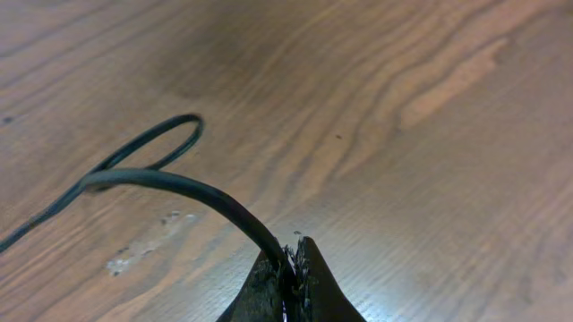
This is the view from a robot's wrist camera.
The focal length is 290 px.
Q: Tell me how far into the scene the surface at (x=220, y=187) sits, measured from the camera. Round it. Spell it out.
A: Twenty-four centimetres
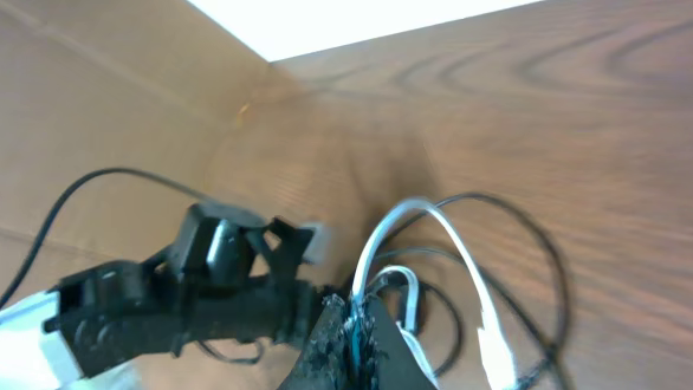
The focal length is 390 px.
Q: Tell me how far into the scene the surface at (x=309, y=171) sits, measured from the camera. Round it. Spell it out.
A: Sixty-seven centimetres
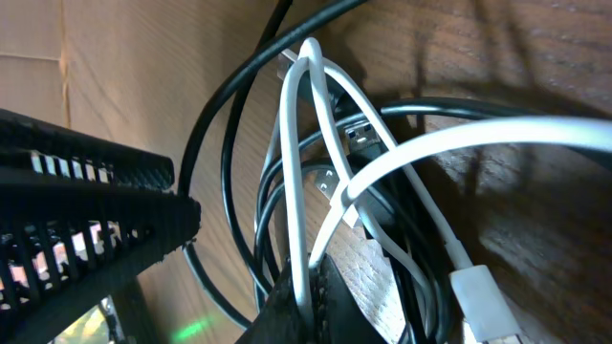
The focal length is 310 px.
Q: Tell me how far into the scene the surface at (x=100, y=197) sits, measured from the camera. Round it. Spell it out.
A: Nine centimetres
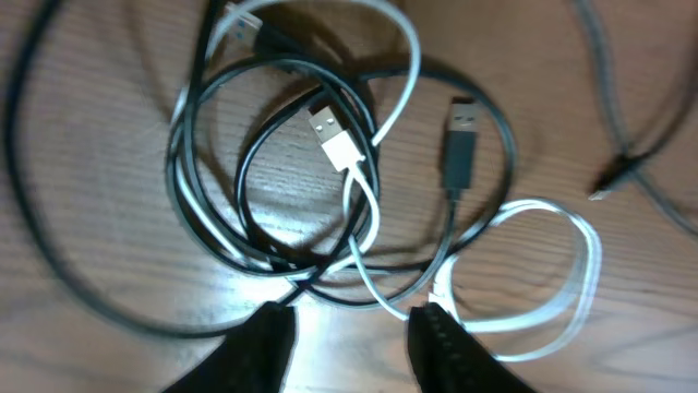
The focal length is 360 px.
Q: Tell me how far into the scene the surface at (x=517, y=230) sits, measured from the camera. Round it. Spell it out.
A: Twenty centimetres
